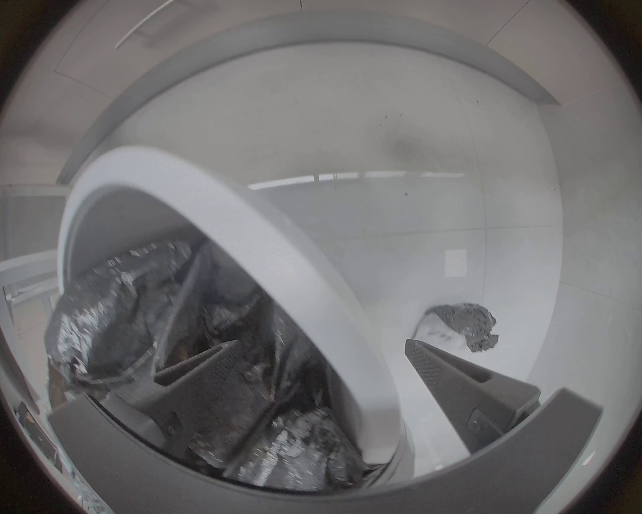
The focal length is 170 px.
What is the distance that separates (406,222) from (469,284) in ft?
0.626

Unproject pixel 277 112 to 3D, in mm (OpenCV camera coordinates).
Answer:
(-75, -250, 242)

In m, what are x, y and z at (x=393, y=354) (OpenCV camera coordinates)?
(0.148, 0.197, 0.304)

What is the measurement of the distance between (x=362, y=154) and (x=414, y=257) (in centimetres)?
19.1

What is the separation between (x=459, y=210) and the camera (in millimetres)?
258

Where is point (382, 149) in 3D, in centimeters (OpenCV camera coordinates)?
(10.2, -17.6, 24.8)

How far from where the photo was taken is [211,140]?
251 mm

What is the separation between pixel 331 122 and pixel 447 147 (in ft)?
0.712

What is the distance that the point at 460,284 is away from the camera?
278 mm

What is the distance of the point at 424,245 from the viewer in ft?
0.886

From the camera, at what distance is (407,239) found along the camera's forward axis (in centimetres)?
27.0

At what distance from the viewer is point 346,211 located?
266mm

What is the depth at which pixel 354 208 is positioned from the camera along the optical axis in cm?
26.5

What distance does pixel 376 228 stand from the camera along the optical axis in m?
0.269

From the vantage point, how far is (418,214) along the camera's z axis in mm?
263

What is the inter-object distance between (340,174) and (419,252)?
185mm

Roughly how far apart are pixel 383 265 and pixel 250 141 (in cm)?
31.0

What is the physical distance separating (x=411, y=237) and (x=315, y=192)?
0.175m
